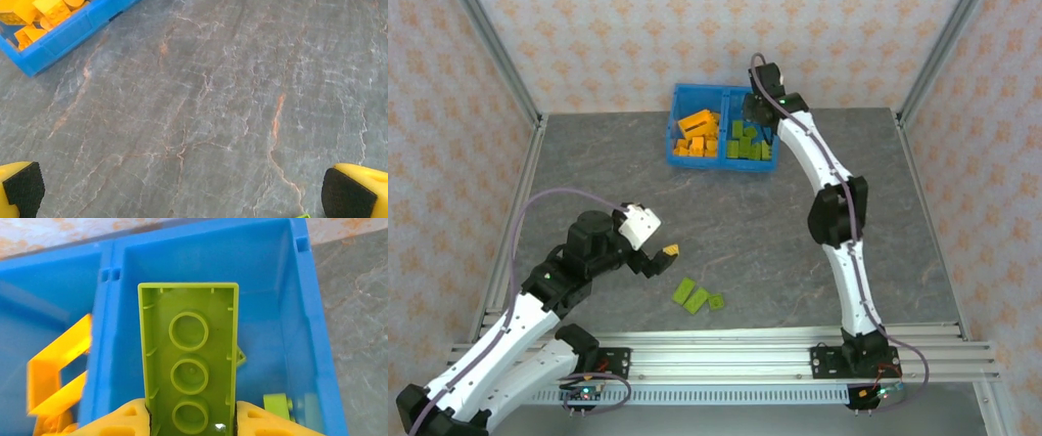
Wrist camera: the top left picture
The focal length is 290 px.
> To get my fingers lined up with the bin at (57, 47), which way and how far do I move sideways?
It's 0.170 m to the left.
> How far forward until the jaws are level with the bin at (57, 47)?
Something like 0.293 m.
